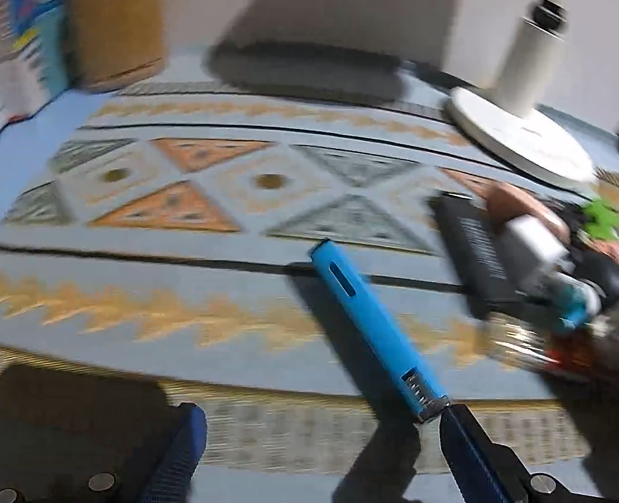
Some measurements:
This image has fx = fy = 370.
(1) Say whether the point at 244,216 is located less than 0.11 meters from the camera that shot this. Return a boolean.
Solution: False
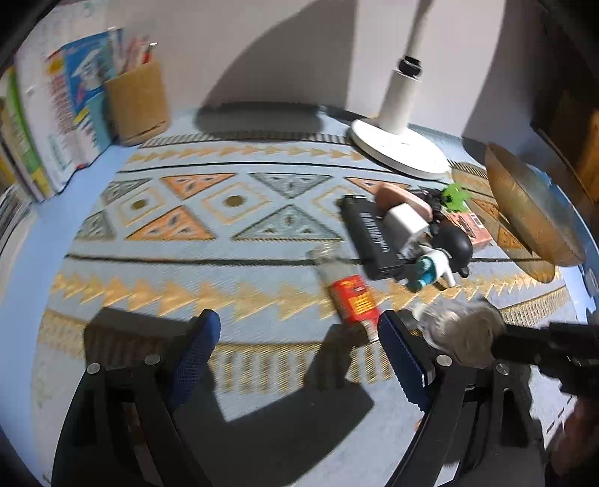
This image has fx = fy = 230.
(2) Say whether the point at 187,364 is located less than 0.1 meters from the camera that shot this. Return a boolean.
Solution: True
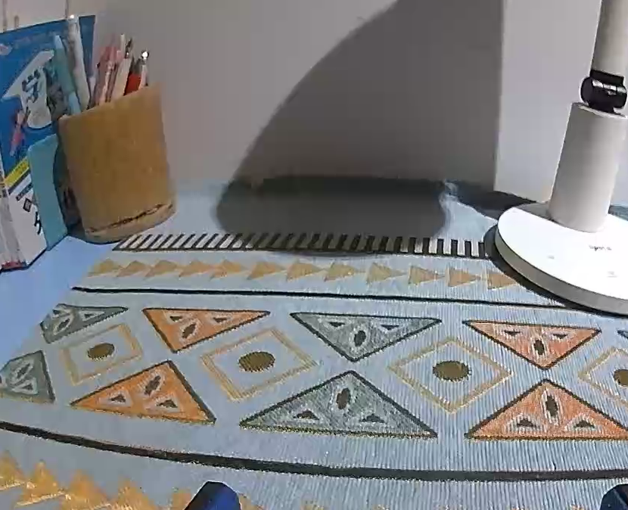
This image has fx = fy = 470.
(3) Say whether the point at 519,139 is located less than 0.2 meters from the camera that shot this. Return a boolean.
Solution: False
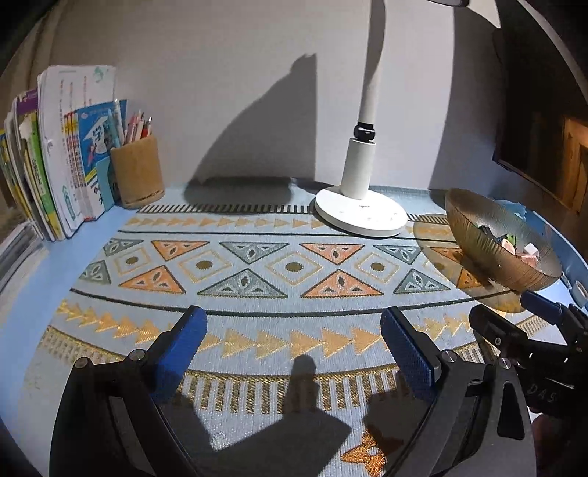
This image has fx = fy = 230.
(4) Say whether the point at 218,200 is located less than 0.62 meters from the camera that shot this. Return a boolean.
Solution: True
